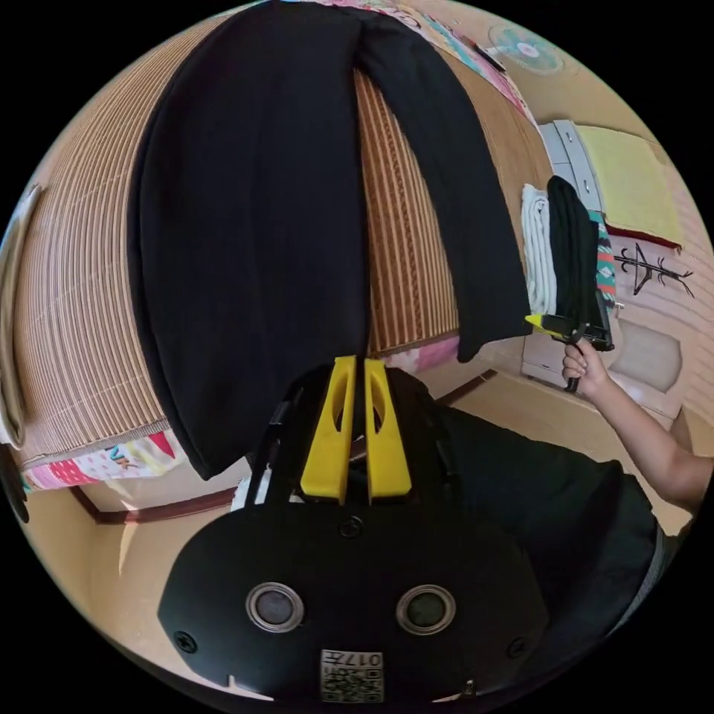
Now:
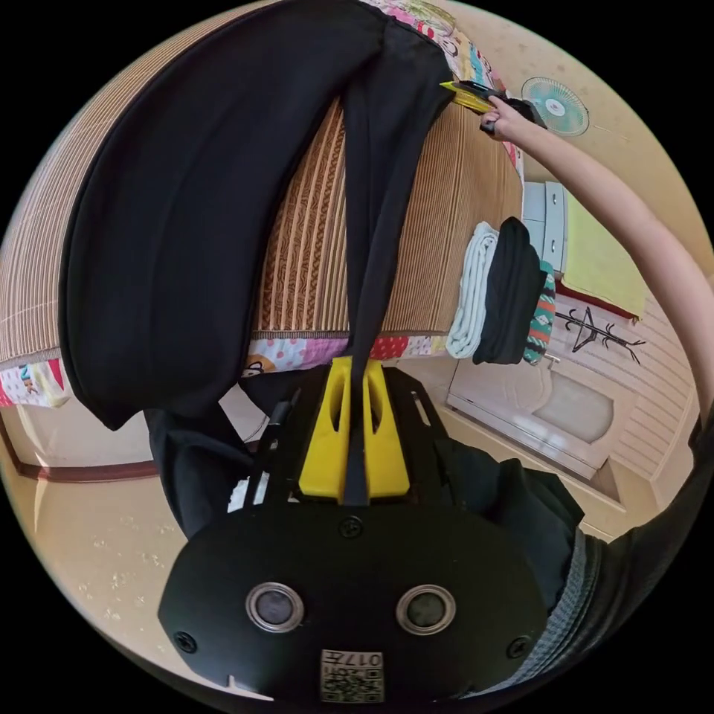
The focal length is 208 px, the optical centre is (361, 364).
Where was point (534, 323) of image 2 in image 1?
[599, 277]
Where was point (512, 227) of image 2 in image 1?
[559, 187]
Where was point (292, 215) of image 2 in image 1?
[382, 229]
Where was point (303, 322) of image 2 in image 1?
[415, 332]
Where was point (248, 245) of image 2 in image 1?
[356, 271]
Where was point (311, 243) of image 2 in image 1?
[406, 254]
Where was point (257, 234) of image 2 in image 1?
[361, 258]
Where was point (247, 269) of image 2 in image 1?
[361, 295]
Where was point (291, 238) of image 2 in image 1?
[388, 253]
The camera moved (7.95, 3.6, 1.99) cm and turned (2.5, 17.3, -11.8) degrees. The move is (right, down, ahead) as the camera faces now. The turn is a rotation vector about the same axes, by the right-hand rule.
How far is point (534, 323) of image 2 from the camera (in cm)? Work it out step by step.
In image 1: (599, 277)
Lens distortion: too large to triangulate
Estimated depth ≈ 64.9 cm
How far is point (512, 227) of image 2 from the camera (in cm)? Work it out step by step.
In image 1: (559, 187)
Lens distortion: too large to triangulate
Estimated depth ≈ 44.4 cm
